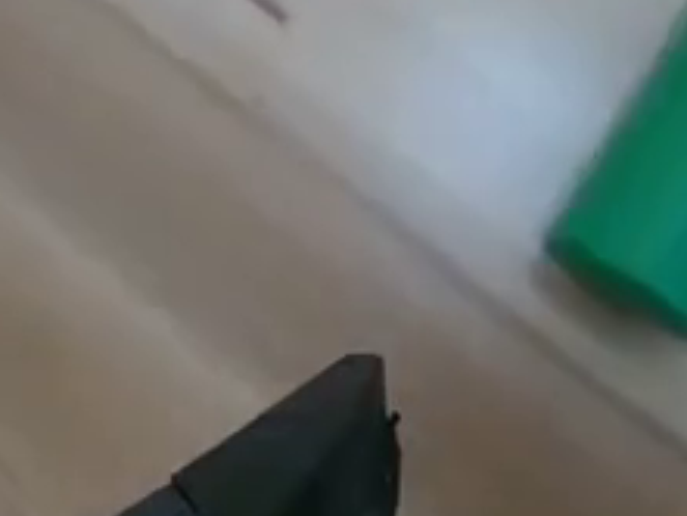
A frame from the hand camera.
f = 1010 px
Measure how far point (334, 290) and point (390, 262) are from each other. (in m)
0.010 meters

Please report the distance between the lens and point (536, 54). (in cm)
16.2 centimeters

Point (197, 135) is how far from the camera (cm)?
16.8 centimeters

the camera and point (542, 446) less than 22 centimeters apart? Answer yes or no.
yes

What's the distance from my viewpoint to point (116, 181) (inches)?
6.7 inches

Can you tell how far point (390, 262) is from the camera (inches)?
6.4 inches

